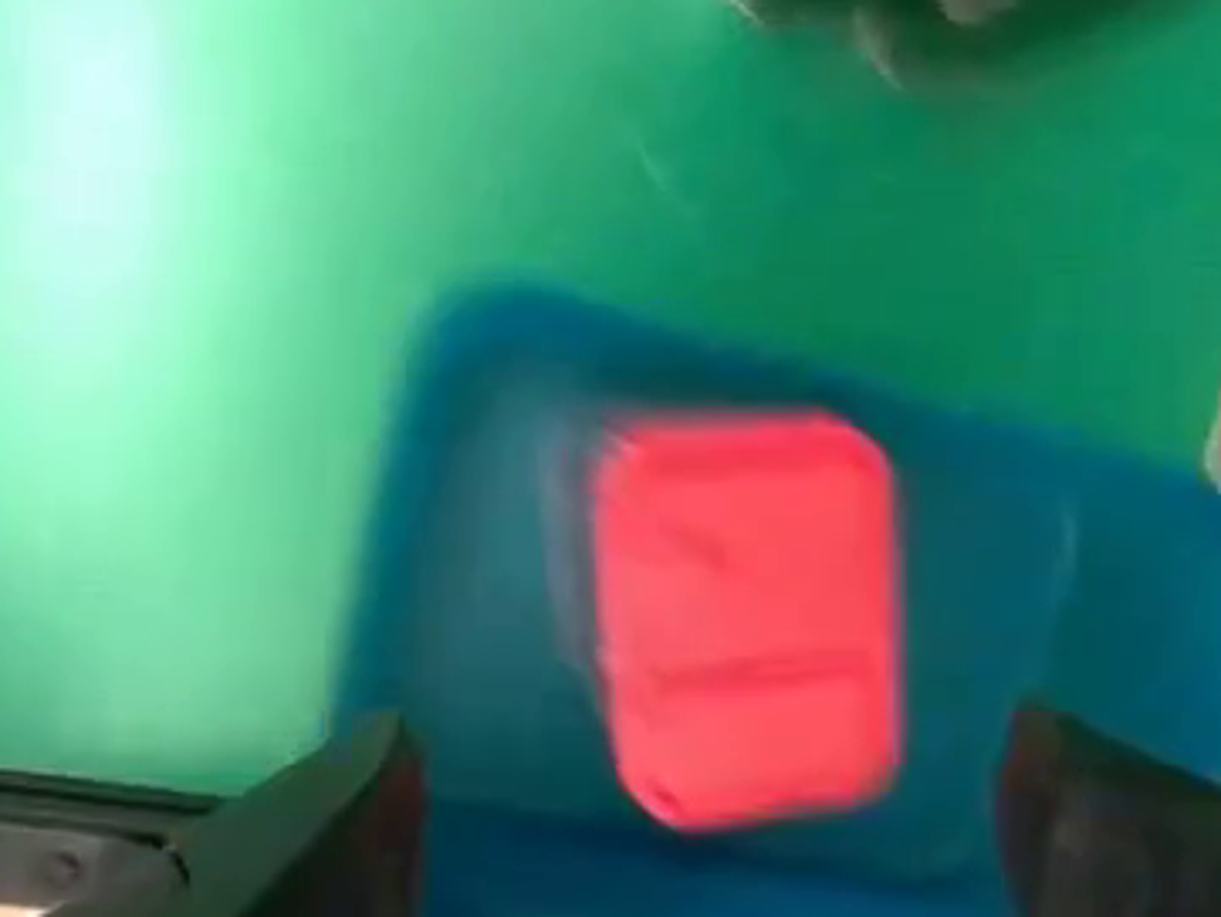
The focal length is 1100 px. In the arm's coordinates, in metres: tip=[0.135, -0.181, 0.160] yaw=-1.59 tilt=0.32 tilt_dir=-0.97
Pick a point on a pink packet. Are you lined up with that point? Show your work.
Pink packet: pixel (745, 614)
Spot straight below the gripper: (479, 549)
Offset right in the image ~ 0.031 m
Offset up in the image ~ 0.001 m
Image right, in the arm's axes = (cos(yaw), sin(yaw)) = (cos(-1.59), sin(-1.59)) = (-0.019, -1.000)
Image up, in the arm's axes = (-sin(yaw), cos(yaw)) = (1.000, -0.019)
Move = offset right * image right + offset up * image up = 0.031 * (-0.019, -1.000) + 0.001 * (1.000, -0.019) = (0.000, -0.031) m
Target = tip + move = (0.135, -0.181) + (0.000, -0.031) = (0.135, -0.212) m
Length of the move = sqrt(0.000**2 + (-0.031)**2) = 0.031 m
Lined up (within 0.02 m)? 0.031 >= 0.02, so no
